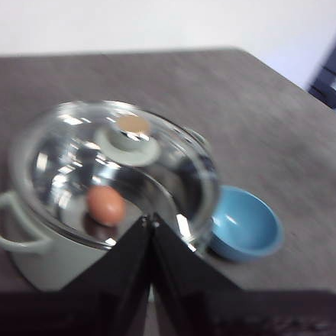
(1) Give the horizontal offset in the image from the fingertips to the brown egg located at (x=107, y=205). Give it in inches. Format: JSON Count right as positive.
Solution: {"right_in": -2.1}
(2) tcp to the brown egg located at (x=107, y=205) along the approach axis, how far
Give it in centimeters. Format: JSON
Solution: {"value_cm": 27.6}
